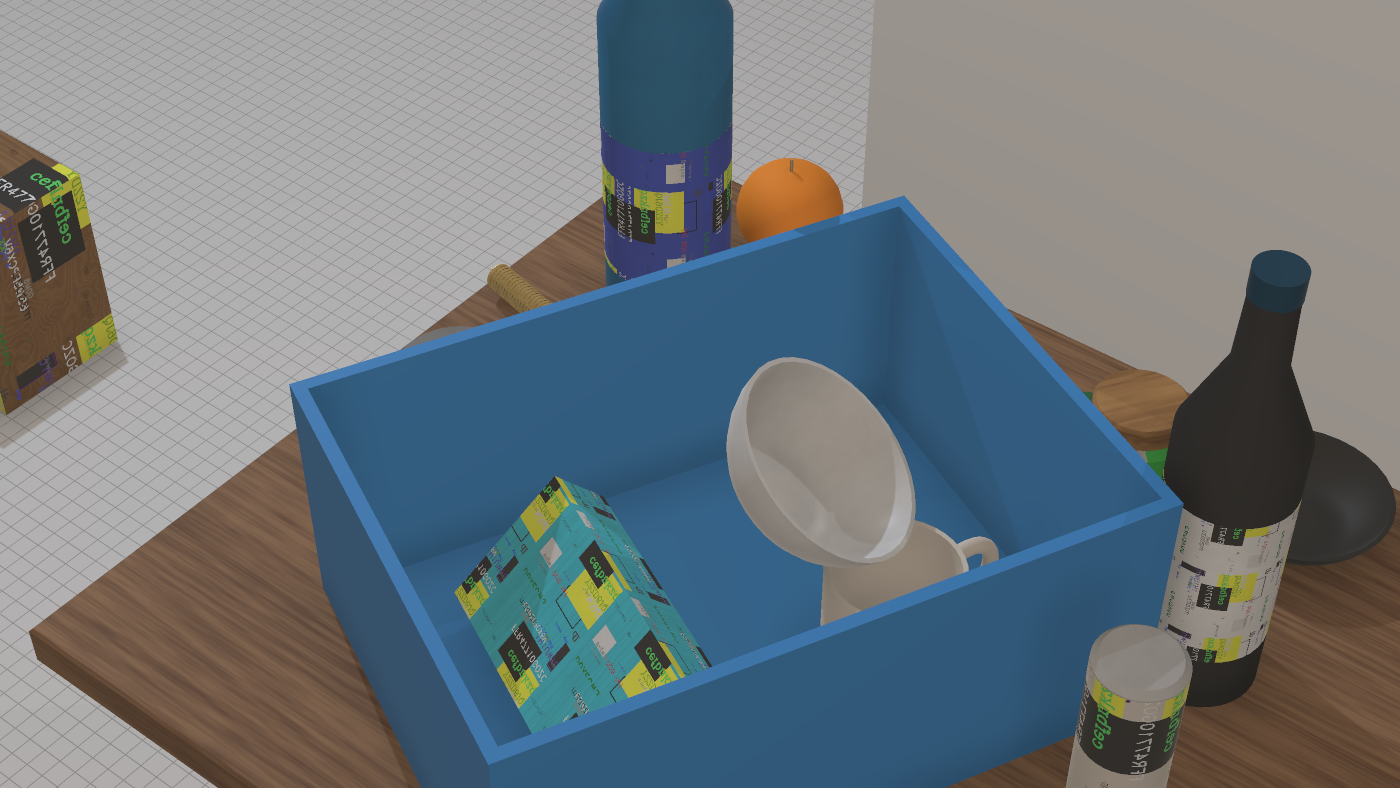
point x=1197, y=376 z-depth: 1.92 m
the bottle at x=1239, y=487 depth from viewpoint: 1.19 m
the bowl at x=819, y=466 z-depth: 1.32 m
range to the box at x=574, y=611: 1.26 m
